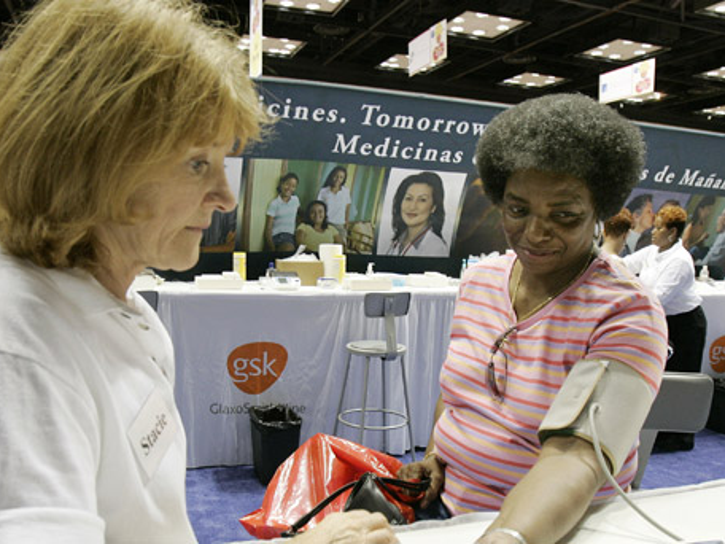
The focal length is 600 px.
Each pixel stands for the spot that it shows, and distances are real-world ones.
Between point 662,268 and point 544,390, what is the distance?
12.4 feet

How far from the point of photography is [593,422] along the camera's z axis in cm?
112

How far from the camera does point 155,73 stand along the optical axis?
656 millimetres

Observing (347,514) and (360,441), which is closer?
(347,514)

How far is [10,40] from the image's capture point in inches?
27.8

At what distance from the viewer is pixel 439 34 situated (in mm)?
6675

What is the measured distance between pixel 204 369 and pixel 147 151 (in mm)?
3409

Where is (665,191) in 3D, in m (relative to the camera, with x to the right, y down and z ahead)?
(3.09, -0.82, 6.19)

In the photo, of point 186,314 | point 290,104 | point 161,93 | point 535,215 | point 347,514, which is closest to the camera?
point 161,93

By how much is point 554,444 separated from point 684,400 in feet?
2.50

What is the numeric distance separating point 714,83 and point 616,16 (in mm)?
3739

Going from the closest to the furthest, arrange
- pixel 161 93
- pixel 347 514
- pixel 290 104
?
pixel 161 93 → pixel 347 514 → pixel 290 104

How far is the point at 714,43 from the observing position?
8526 mm

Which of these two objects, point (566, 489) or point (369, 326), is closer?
point (566, 489)

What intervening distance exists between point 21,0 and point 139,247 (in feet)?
28.2

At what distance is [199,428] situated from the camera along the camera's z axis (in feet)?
12.9

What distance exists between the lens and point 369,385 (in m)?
4.20

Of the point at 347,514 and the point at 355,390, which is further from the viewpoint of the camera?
the point at 355,390

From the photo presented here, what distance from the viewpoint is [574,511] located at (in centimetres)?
108

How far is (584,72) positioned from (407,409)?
856cm

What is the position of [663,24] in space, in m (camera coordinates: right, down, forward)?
(4.01, -3.29, 8.07)

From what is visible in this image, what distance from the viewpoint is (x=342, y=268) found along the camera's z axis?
4.68 metres

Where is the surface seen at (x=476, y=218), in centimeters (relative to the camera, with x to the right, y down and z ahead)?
(105, -49, 558)
